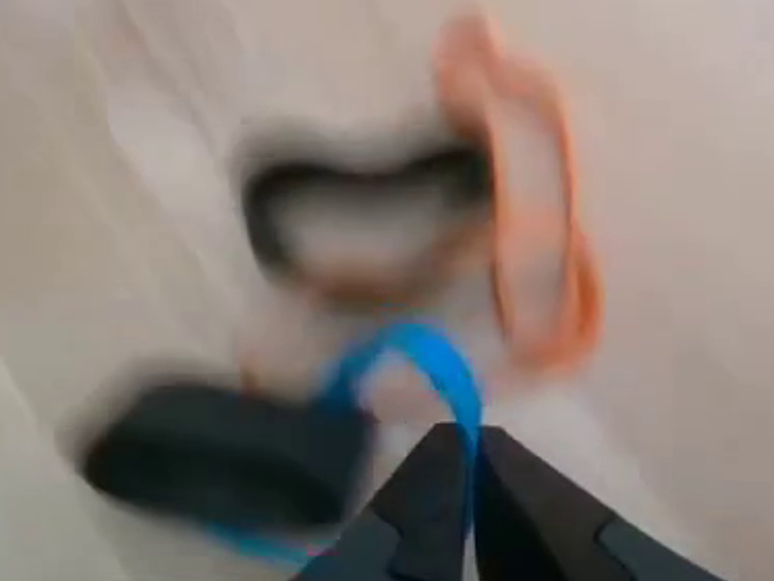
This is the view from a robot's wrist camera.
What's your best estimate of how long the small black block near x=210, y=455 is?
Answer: ~5.0cm.
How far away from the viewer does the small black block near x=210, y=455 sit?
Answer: ~12.1cm.
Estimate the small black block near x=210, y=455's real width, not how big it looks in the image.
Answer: ~2.4cm.
